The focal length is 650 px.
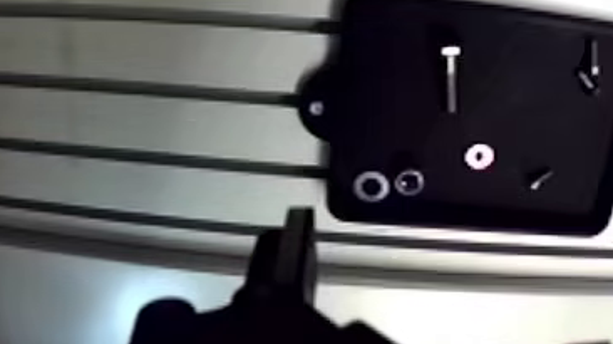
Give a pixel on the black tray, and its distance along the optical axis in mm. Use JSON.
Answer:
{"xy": [391, 59], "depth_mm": 387}

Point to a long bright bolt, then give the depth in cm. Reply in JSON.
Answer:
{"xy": [449, 76], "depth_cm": 38.0}

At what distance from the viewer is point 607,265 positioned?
456 mm

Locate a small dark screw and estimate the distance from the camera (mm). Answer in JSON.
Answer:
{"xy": [540, 180], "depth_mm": 413}

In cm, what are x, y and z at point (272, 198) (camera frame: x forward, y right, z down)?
(44.3, -2.4, 1.8)

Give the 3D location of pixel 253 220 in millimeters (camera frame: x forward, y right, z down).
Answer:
(452, -37, 34)

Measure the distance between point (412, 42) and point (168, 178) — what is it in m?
0.19

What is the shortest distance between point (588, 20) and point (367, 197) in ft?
0.61

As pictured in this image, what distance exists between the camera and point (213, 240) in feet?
1.52

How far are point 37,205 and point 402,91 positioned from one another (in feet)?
0.94

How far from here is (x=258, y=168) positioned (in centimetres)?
43.7

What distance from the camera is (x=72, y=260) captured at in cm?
46.2

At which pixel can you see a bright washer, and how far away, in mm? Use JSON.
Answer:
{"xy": [479, 155], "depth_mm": 411}

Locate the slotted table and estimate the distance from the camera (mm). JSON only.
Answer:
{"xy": [123, 26], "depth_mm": 392}

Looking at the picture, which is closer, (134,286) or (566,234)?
(566,234)

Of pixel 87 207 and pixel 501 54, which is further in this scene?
pixel 87 207

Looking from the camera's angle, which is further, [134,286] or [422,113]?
[134,286]

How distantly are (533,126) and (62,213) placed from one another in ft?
1.13

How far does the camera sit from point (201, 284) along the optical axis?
46.2cm

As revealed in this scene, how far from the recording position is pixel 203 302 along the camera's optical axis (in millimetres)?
469

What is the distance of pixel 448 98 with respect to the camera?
39.0 centimetres

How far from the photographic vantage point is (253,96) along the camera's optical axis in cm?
41.4

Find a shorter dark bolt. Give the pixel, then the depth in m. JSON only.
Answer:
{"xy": [587, 67], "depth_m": 0.377}
